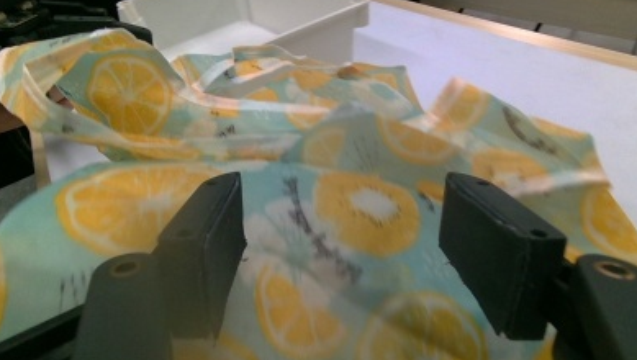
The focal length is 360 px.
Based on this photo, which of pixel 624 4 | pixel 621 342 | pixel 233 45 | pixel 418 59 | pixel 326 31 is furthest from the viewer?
pixel 624 4

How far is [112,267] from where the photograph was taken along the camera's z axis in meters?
0.063

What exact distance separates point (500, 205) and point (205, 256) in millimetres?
65

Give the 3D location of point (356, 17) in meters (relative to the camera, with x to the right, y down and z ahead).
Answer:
(0.038, -0.164, 0.355)

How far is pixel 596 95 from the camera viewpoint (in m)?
0.324

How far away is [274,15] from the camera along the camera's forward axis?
50.0 centimetres

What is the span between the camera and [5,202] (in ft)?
4.470

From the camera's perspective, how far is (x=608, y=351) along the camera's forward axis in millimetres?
52

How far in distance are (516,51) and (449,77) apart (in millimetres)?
90

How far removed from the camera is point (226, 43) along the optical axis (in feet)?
1.692

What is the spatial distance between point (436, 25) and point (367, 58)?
0.387ft

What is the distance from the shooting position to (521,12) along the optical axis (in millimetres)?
1376

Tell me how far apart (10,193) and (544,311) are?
1788 mm

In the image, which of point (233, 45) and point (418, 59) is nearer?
point (418, 59)

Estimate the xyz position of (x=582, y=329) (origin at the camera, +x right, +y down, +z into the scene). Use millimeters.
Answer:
(46, 26, 63)

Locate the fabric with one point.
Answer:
(333,216)

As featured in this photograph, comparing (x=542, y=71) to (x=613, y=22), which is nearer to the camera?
(x=542, y=71)

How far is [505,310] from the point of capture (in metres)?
0.075
